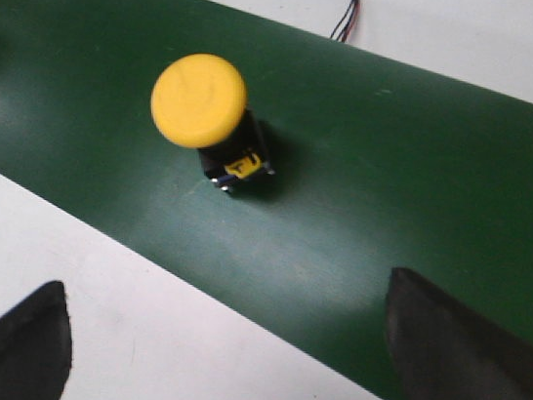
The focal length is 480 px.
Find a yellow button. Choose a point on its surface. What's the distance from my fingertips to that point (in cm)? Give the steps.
Where the fingertips would meet: at (231, 310), depth ≈ 11.7 cm
Yellow button: at (198, 94), depth ≈ 16.9 cm
Ahead = object depth − fingertip depth = 16.9 − 11.7 = 5.2 cm
Right of the fingertips ≈ -1.1 cm
Down from the fingertips ≈ -6.2 cm
Straight-line distance = √(ahead² + right² + down²) = √(5.2² + (-1.1)² + (-6.2)²) = 8.2 cm
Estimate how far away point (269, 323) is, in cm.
21.7
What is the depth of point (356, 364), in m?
0.20
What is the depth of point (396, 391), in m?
0.20
